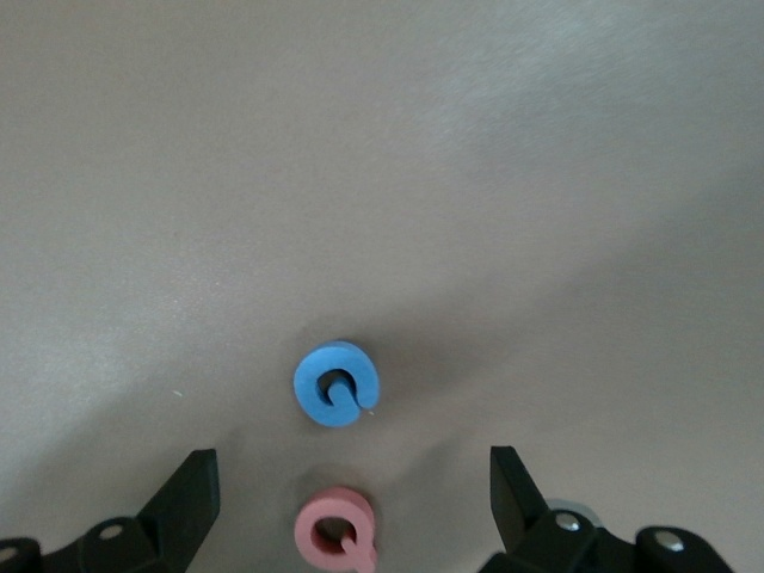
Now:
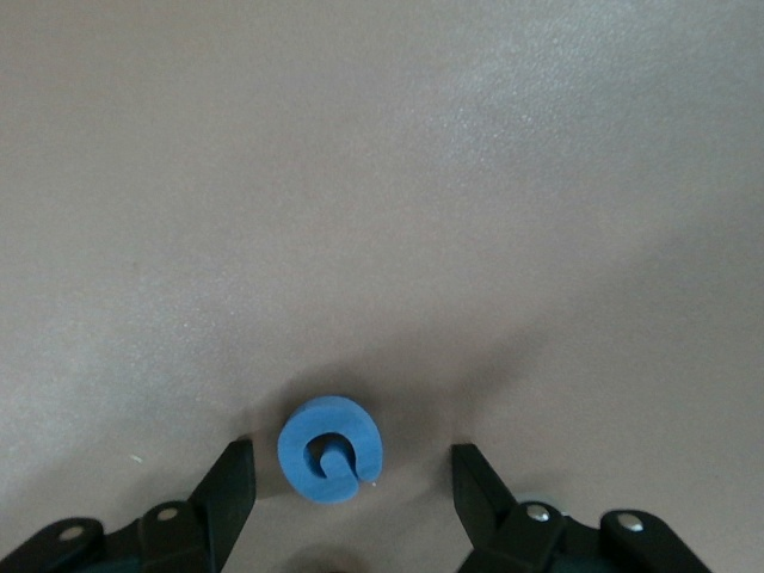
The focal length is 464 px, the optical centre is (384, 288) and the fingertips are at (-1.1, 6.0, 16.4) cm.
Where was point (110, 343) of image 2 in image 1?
[155, 298]
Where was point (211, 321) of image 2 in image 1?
[239, 280]
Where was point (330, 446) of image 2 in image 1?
[337, 380]
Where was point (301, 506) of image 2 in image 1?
[312, 429]
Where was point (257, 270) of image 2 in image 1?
[276, 238]
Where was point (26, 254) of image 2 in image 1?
[86, 226]
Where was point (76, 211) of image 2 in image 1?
[127, 190]
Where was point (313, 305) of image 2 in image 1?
[322, 266]
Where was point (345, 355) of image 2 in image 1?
[349, 308]
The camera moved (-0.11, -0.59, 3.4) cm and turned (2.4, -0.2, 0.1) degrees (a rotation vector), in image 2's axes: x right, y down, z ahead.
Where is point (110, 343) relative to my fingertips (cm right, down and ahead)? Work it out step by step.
Match in image 1: (155, 298)
Lens distortion: small
Corrected for the turn = (155, 298) rotated by (-2.4, 0.2, -0.1) degrees = (157, 318)
Parallax in x = 157 − 110 = 47 px
Pixels from centre = 157 − 384 = -227 px
Depth = (focal length × move right − pixels from centre × move ahead) / parallax = (464 × (-0.11) − (-227) × 3.4) / 47 = (-51.04 − (-771.8)) / 47 = 720.76 / 47 = 15.3 cm
Right of the camera ≈ -9.2 cm
Down from the camera ≈ 1.8 cm
From the fingertips = (right, down, depth) − fingertips = (-9.2, 1.8, 15.3) − (-1.1, 6.0, 16.4) = (-8.1, -4.2, -1.1) cm
Would closing now pinch that exact spot? no
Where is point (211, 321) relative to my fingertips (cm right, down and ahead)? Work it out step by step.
Match in image 1: (239, 280)
Lens distortion: small
Corrected for the turn = (239, 280) rotated by (-2.4, 0.2, -0.1) degrees = (241, 300)
Parallax in x = 241 − 211 = 30 px
Pixels from centre = 241 − 384 = -143 px
Depth = (focal length × move right − pixels from centre × move ahead) / parallax = (464 × (-0.11) − (-143) × 3.4) / 30 = (-51.04 − (-486.2)) / 30 = 435.16 / 30 = 14.5 cm
Right of the camera = (x − centre x) × depth / focal length = (211 − 384) × 14.5 / 464 = -5.4 cm
Down from the camera = (y − centre y) × depth / focal length = (321 − 288) × 14.5 / 464 = 1.0 cm
From the fingertips = (right, down, depth) − fingertips = (-5.4, 1.0, 14.5) − (-1.1, 6.0, 16.4) = (-4.3, -5.0, -1.9) cm
Would closing now pinch that exact spot? no
